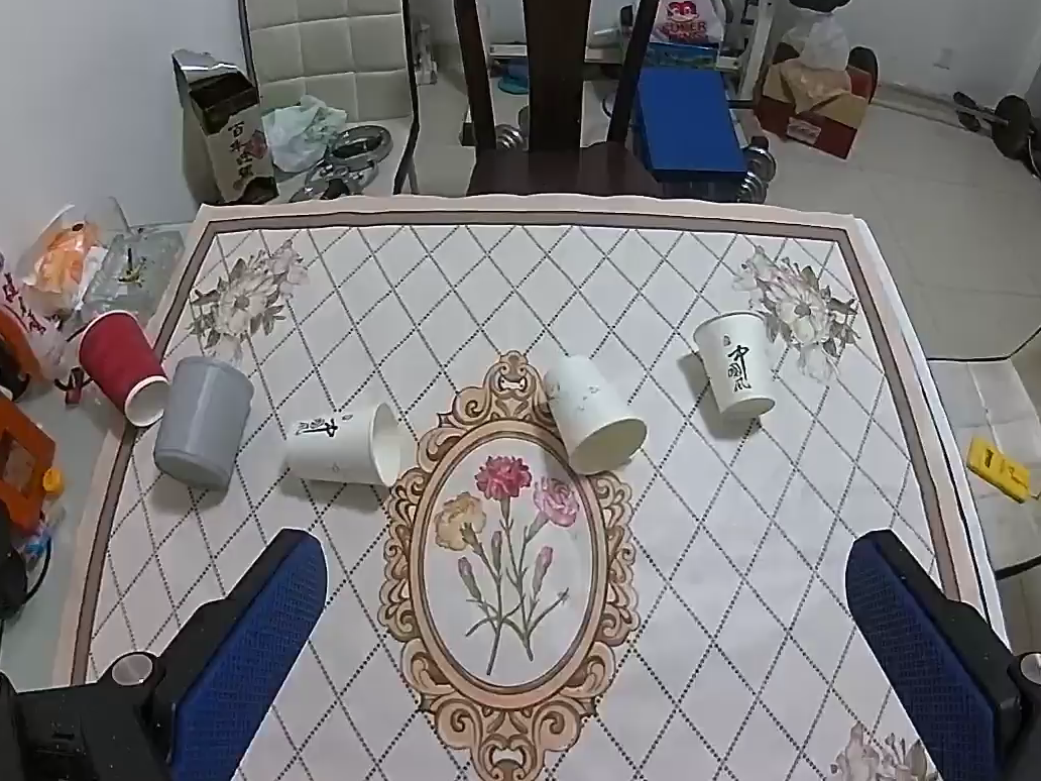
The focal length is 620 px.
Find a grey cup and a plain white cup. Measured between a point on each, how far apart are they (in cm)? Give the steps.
Grey cup: pixel (207, 406), depth: about 48.3 cm
Plain white cup: pixel (599, 429), depth: about 49.8 cm
Gap across the image: about 35.0 cm
Depth gap = 49.8 - 48.3 = 1.5 cm
Distance = sqrt(gap across the image^2 + depth gap^2) = sqrt(35.0^2 + 1.5^2) = 35.0 cm
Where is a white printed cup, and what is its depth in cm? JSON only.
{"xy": [358, 443], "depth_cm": 47.8}
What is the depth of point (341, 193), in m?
1.180
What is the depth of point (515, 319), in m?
0.641
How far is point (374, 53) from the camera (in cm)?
123.2
